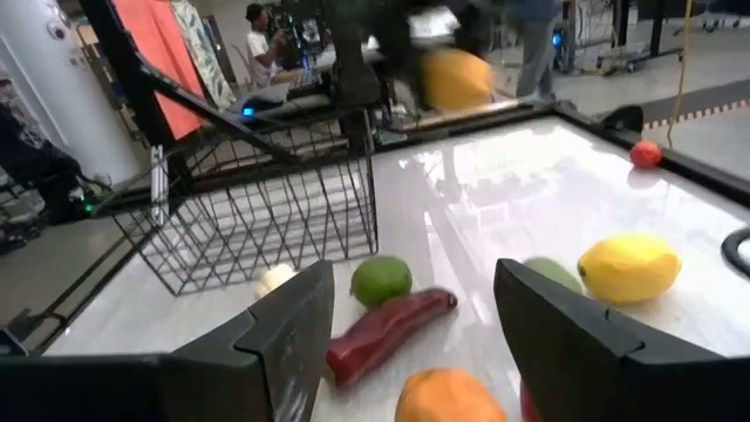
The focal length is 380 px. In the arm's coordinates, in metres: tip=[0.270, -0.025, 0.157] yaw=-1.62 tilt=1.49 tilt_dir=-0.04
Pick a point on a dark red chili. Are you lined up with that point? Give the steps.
Dark red chili: at (387, 328)
Spot straight below the gripper: below the picture
Error right in the picture: about -0.029 m
Error up in the picture: about 0.125 m
Picture right, in the arm's axes = (cos(yaw), sin(yaw)) = (cos(-1.62), sin(-1.62)) = (-0.049, -0.999)
Picture up, in the arm's axes = (-sin(yaw), cos(yaw)) = (0.999, -0.049)
Move = error right * picture right + error up * picture up = -0.029 * (-0.049, -0.999) + 0.125 * (0.999, -0.049) = (0.126, 0.023) m
Goal = tip + move = (0.270, -0.025) + (0.126, 0.023) = (0.396, -0.002) m
Distance to move = sqrt(0.126^2 + 0.023^2) = 0.128 m
Lined up (within 0.02 m)? 0.128 >= 0.02, so no
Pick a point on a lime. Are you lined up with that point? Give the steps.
Lime: at (381, 279)
Spot straight below the gripper: below the picture
Error right in the picture: about -0.033 m
Error up in the picture: about 0.180 m
Picture right, in the arm's axes = (cos(yaw), sin(yaw)) = (cos(-1.62), sin(-1.62)) = (-0.049, -0.999)
Picture up, in the arm's axes = (-sin(yaw), cos(yaw)) = (0.999, -0.049)
Move = error right * picture right + error up * picture up = -0.033 * (-0.049, -0.999) + 0.180 * (0.999, -0.049) = (0.181, 0.024) m
Goal = tip + move = (0.270, -0.025) + (0.181, 0.024) = (0.451, -0.001) m
Distance to move = sqrt(0.181^2 + 0.024^2) = 0.183 m
Lined up (within 0.02 m)? 0.183 >= 0.02, so no
